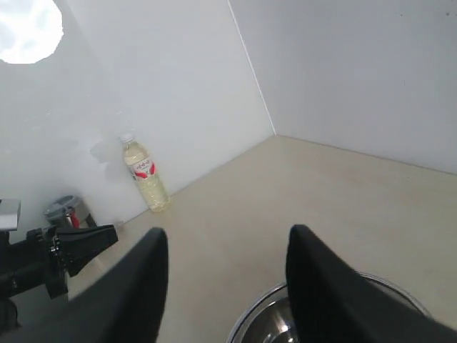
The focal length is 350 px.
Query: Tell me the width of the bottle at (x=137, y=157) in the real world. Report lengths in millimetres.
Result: approximately 58 millimetres
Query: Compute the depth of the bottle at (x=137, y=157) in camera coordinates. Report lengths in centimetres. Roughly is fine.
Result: approximately 88 centimetres
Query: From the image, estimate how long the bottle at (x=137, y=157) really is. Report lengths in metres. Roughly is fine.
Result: approximately 0.22 metres
